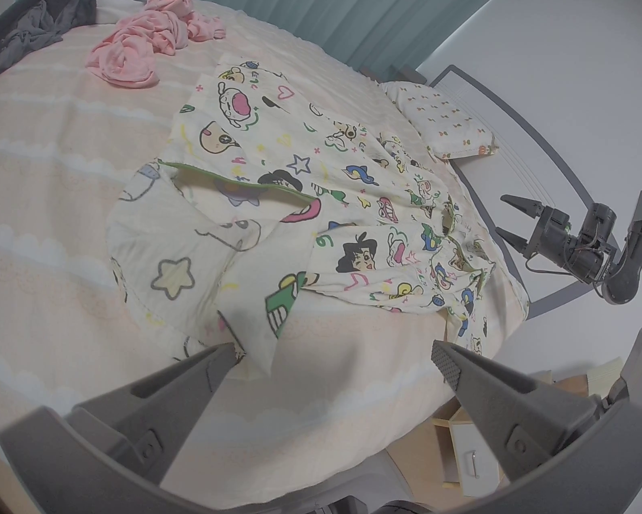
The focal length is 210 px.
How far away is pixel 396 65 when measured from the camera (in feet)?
3.83

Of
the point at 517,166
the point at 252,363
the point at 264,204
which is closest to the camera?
the point at 252,363

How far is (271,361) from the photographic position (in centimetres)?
11.7

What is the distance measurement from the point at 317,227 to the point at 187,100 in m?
0.21

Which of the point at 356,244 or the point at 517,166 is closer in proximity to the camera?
the point at 356,244

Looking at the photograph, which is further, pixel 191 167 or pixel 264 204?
pixel 264 204

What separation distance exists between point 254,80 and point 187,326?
0.30 m

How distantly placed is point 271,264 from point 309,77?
537 mm

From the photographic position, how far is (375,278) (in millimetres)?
201

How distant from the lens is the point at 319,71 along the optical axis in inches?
20.44

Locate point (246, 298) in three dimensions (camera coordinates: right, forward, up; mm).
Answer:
(-44, 121, -25)

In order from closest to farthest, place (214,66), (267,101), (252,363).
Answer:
(252,363) < (267,101) < (214,66)

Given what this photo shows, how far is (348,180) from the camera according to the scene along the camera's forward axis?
245 mm

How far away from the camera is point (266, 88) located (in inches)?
8.93

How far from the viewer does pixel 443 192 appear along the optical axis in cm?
40.0

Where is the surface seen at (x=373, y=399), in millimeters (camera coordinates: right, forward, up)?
(40, 146, -114)

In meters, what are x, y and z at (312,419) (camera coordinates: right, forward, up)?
(-0.007, 0.118, -0.106)

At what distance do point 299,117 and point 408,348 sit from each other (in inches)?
12.09

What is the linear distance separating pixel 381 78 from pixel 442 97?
2.250 feet

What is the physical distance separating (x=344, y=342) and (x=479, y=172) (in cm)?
110.7

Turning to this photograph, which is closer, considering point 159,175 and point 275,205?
point 159,175

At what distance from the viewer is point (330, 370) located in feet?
0.46

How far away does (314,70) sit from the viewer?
0.49 metres
